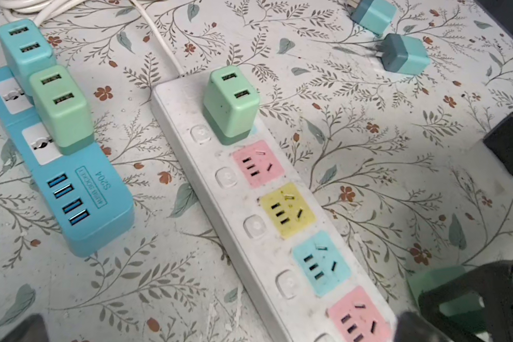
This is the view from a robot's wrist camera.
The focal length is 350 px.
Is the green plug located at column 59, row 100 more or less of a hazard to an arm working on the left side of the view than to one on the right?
more

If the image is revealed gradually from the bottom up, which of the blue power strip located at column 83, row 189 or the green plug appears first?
the blue power strip

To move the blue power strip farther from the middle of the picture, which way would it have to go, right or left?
left

